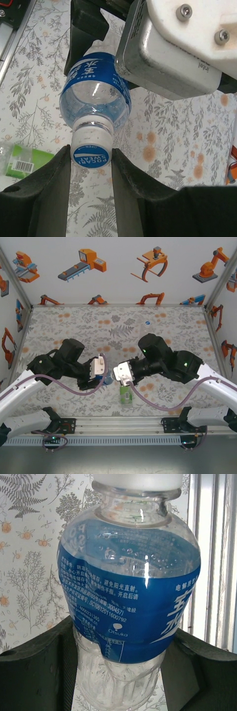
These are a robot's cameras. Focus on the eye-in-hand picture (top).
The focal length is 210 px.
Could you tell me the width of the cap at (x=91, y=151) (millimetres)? 27 mm
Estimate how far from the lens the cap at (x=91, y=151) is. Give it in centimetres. 13.7 cm
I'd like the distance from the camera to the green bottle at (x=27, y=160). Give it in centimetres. 34.8 cm
